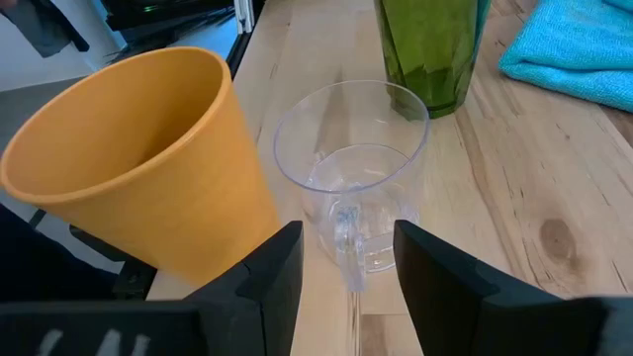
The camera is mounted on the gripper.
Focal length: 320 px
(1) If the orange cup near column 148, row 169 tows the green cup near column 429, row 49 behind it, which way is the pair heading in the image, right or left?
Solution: left
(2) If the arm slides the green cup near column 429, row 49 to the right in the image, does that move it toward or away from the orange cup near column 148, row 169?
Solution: away from
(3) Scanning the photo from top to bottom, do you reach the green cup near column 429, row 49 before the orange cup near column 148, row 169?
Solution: yes
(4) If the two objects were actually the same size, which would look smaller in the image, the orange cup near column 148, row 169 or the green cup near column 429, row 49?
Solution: the green cup
